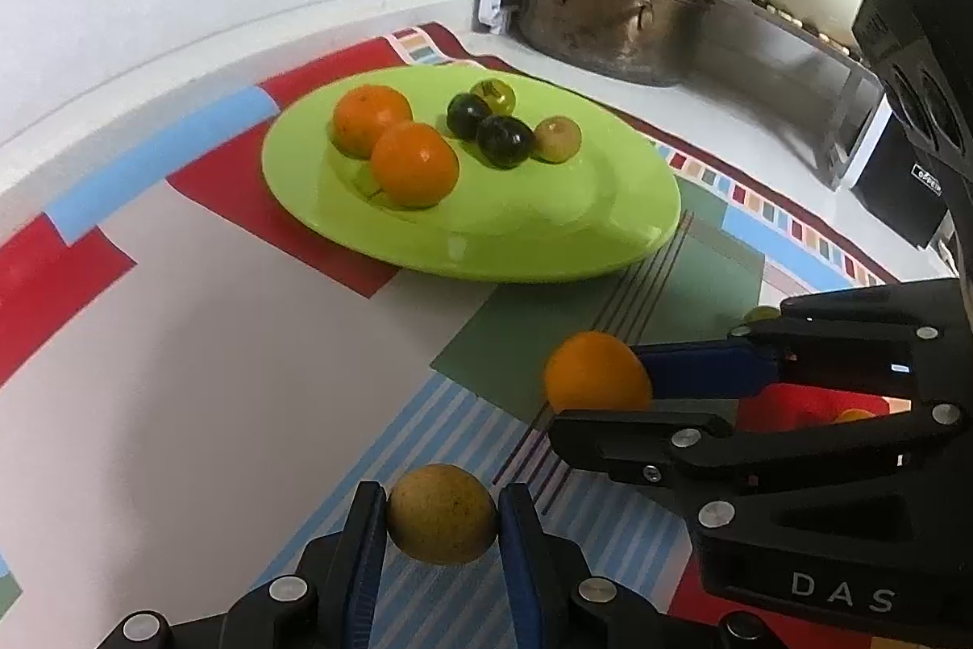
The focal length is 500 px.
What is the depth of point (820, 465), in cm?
7.4
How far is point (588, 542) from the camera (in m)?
0.14
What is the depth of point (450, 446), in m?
0.16
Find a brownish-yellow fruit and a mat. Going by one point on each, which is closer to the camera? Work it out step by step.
Brownish-yellow fruit: pixel (442, 514), depth ≈ 11.0 cm
Mat: pixel (85, 389), depth ≈ 15.5 cm
Compare the depths: 11.0 < 15.5
Closer to the camera: brownish-yellow fruit
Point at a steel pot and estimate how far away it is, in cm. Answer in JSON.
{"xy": [589, 27], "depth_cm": 35.4}
